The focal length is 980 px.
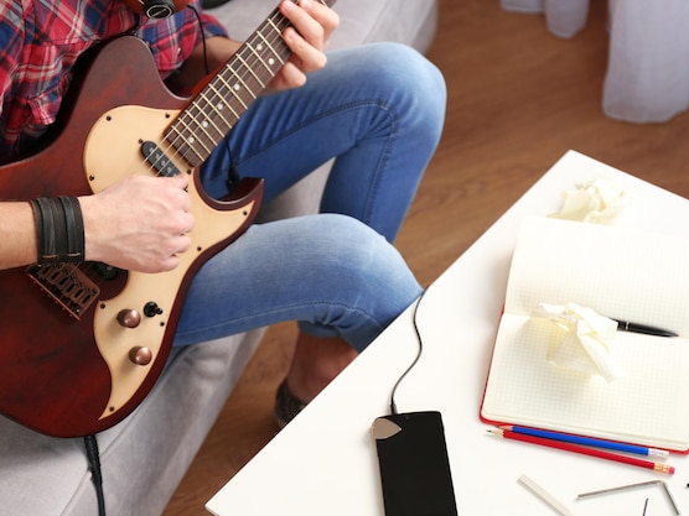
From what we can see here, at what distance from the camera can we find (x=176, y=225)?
3.58 ft

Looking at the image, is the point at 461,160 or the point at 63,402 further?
the point at 461,160

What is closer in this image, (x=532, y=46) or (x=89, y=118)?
(x=89, y=118)

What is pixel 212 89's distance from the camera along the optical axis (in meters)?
1.18

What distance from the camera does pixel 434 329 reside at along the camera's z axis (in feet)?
3.50

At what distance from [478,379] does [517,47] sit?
140cm

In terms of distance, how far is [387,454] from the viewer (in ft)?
3.14

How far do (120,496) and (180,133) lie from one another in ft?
1.46

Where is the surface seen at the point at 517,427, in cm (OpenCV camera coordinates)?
(17, 17, 96)

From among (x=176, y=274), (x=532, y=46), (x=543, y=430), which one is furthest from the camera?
(x=532, y=46)

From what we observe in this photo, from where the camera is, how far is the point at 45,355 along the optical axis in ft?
3.57

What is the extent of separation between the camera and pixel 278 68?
48.6 inches

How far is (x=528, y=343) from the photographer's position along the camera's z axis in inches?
39.9

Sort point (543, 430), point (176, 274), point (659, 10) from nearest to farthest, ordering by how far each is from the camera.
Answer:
point (543, 430)
point (176, 274)
point (659, 10)

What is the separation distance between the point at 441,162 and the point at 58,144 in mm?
1037

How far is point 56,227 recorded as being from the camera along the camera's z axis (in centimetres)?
102

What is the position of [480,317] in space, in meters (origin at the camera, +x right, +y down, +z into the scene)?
(0.15, 0.07, 1.07)

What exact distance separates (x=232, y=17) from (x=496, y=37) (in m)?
0.85

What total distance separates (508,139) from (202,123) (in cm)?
98

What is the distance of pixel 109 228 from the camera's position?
105 centimetres

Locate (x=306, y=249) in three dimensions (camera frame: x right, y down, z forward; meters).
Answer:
(-0.05, -0.01, 1.18)

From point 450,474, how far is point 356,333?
0.33 m

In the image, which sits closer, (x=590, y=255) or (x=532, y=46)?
(x=590, y=255)
